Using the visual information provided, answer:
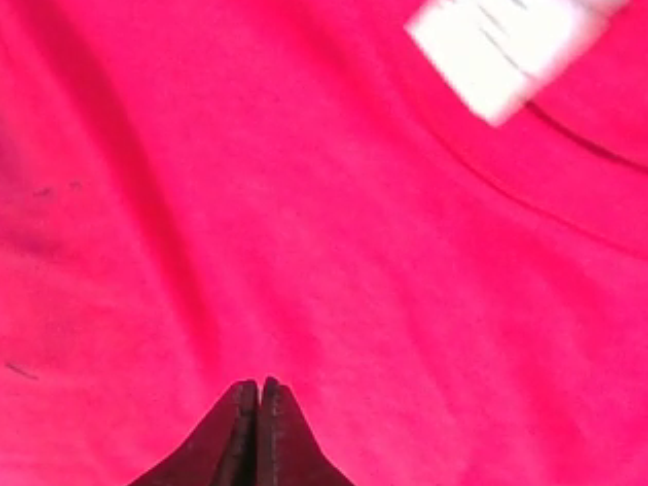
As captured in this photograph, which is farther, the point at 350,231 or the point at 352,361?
the point at 352,361

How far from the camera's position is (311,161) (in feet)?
0.771

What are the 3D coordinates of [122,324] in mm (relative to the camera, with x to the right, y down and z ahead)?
(-82, 33, 326)

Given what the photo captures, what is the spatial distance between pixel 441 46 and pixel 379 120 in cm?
2.9

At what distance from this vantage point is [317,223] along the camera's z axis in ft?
0.810

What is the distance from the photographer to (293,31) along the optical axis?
0.706ft

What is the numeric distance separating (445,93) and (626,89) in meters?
0.042

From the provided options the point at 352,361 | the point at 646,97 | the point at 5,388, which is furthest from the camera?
the point at 5,388

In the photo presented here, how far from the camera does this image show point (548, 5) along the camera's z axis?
179mm

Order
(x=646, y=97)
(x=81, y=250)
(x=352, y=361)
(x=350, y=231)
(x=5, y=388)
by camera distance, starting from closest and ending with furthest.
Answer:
(x=646, y=97) < (x=350, y=231) < (x=352, y=361) < (x=81, y=250) < (x=5, y=388)

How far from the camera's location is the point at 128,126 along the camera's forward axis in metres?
0.263

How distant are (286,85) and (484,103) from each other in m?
0.057

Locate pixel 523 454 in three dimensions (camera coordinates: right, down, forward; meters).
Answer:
(0.064, 0.068, 0.258)

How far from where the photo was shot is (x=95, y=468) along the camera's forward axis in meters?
0.410

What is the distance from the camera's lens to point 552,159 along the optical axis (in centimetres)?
19.9

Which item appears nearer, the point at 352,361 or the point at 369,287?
the point at 369,287

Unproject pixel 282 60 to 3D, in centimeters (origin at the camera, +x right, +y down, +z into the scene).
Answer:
(-1.1, -4.9, 22.1)

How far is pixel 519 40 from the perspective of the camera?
0.185 metres

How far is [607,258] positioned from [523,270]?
0.023 meters

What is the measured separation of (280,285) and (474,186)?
82 mm

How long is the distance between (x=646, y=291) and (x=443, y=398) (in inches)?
3.13

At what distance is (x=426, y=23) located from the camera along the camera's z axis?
195mm

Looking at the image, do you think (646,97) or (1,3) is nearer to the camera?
(646,97)
